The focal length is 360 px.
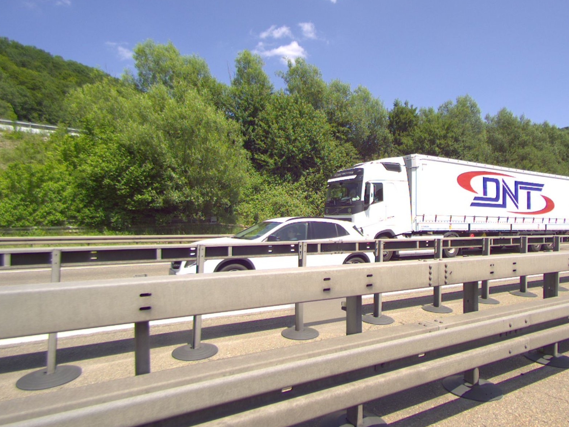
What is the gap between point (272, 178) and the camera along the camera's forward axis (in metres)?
29.3

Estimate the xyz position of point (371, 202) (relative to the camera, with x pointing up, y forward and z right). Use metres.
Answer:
(0.43, 13.76, 3.43)

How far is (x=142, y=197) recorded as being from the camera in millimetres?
20283

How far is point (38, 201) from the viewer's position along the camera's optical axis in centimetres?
1945

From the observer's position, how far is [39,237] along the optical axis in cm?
1583

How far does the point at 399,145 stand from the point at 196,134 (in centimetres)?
2486

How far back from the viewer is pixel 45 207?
63.2 feet

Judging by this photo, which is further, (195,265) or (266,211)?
(266,211)

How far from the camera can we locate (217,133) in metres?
22.0

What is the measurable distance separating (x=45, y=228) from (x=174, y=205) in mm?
6526

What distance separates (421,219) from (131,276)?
10665 mm

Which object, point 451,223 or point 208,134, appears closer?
point 451,223

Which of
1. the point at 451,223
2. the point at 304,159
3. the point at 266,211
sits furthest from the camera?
the point at 304,159

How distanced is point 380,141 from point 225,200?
22292mm

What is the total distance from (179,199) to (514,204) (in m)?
19.3

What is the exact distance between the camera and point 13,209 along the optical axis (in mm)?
18707

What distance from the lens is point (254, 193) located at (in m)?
28.0

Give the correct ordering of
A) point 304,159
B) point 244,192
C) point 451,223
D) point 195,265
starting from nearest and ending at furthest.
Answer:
1. point 195,265
2. point 451,223
3. point 244,192
4. point 304,159

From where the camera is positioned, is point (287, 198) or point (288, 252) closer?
point (288, 252)

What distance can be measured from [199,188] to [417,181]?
14436 millimetres

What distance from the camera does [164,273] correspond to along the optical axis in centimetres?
959

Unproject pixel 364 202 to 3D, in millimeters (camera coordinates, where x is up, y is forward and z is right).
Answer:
(448, 14217, 3265)

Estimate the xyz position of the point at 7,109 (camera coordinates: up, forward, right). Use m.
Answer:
(7.47, 28.24, -20.59)
